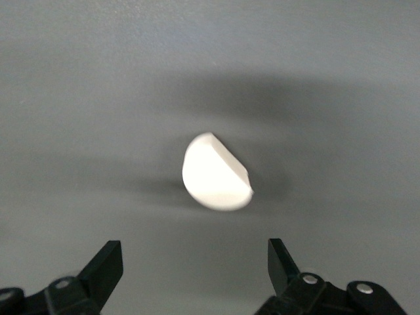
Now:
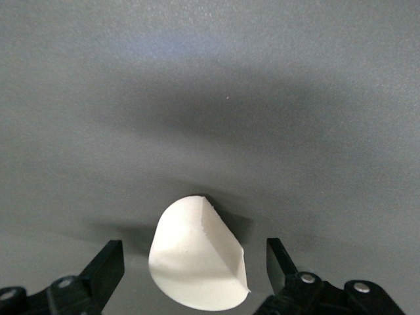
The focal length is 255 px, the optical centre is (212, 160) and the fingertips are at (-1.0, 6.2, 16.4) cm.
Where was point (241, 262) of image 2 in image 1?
[246, 177]
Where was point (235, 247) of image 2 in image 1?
[240, 167]
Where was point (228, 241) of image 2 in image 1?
[234, 162]
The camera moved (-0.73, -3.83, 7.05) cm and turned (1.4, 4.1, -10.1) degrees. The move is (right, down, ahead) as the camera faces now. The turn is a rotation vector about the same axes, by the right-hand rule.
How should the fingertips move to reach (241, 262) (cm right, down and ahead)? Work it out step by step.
Same point in image 1: (246, 177)
Lens distortion: small
Corrected for the turn = (246, 177) rotated by (-1.4, -4.1, 10.1) degrees = (224, 187)
Disparity in y = 187 - 262 = -75 px
Pixels from centre = 187 - 160 = 27 px
Depth = (focal length * move down - pixels from centre * move ahead) / disparity = (255 * (-3.83) - 27 * 7.05) / (-75) = (-976.65 - 190.35) / (-75) = -1167 / (-75) = 15.6 cm
Right of the camera = (x - centre x) * depth / focal length = (241 - 212) * 15.6 / 255 = 1.8 cm
Down from the camera = (y - centre y) * depth / focal length = (262 - 160) * 15.6 / 255 = 6.2 cm
Offset = (right, down, depth) - fingertips = (1.8, 6.2, 15.6) - (-1.0, 6.2, 16.4) = (2.8, 0.0, -0.8) cm
Would closing now pinch that exact spot? maybe
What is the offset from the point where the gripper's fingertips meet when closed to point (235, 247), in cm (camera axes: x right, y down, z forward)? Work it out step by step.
Same point in image 1: (240, 167)
Lens distortion: small
Corrected for the turn = (240, 167) rotated by (-1.4, -4.1, 10.1) degrees = (220, 176)
Disparity in y = 176 - 247 = -71 px
Pixels from centre = 176 - 160 = 16 px
Depth = (focal length * move down - pixels from centre * move ahead) / disparity = (255 * (-3.83) - 16 * 7.05) / (-71) = (-976.65 - 112.8) / (-71) = -1089.45 / (-71) = 15.3 cm
Right of the camera = (x - centre x) * depth / focal length = (235 - 212) * 15.3 / 255 = 1.4 cm
Down from the camera = (y - centre y) * depth / focal length = (247 - 160) * 15.3 / 255 = 5.2 cm
Offset = (right, down, depth) - fingertips = (1.4, 5.2, 15.3) - (-1.0, 6.2, 16.4) = (2.4, -1.0, -1.1) cm
Would closing now pinch that exact spot? maybe
